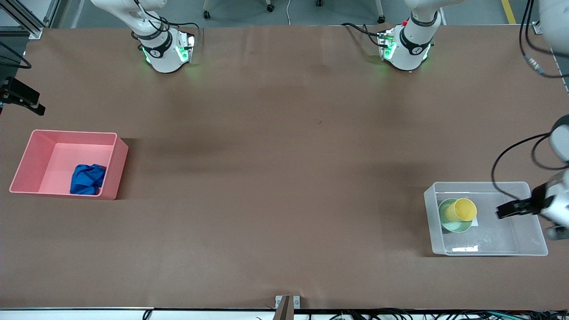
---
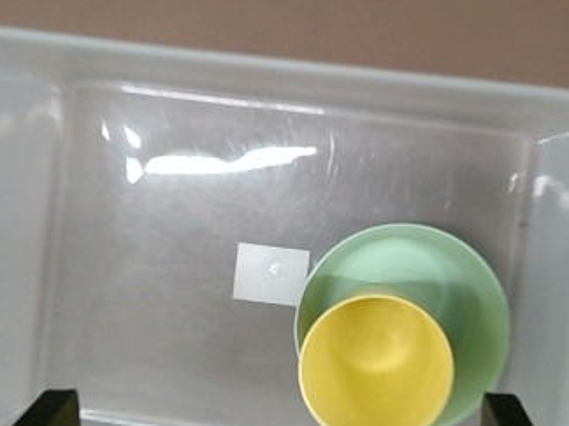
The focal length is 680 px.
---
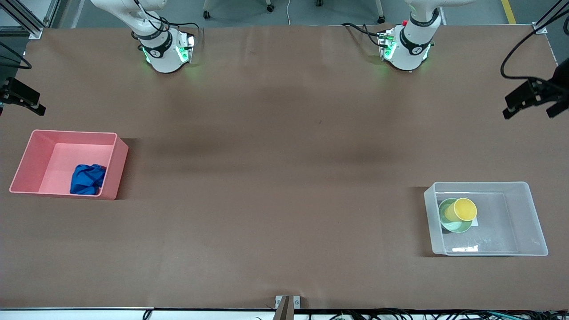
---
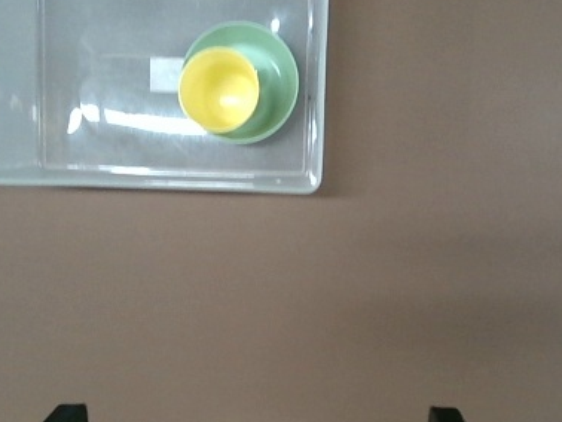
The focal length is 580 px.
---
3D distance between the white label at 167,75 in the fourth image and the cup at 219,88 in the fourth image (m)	0.108
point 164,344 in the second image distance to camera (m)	0.442
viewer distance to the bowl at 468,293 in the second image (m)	0.402
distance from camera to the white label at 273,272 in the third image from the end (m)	0.431
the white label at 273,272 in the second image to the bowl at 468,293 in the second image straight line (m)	0.120
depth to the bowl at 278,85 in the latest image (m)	0.587
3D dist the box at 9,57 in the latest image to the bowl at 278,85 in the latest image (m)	0.270
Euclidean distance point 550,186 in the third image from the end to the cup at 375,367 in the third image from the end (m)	0.145
